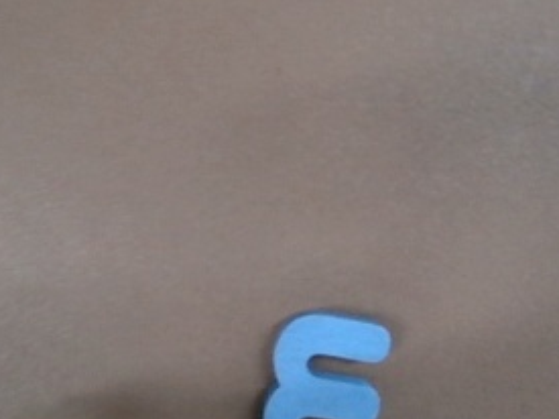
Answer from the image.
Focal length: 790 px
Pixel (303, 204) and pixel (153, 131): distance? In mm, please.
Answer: 38 millimetres
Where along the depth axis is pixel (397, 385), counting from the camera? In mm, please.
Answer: 179 millimetres
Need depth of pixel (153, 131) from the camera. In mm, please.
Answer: 179 millimetres
